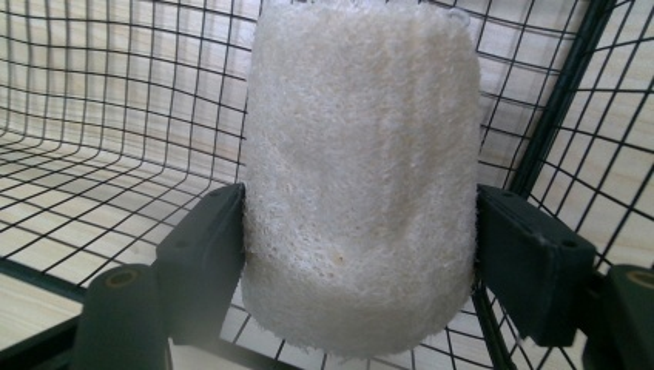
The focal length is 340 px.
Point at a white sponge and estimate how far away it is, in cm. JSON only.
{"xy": [358, 178], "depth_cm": 7.0}
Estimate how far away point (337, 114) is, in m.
0.068
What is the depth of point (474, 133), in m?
0.077
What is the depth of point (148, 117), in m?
0.170
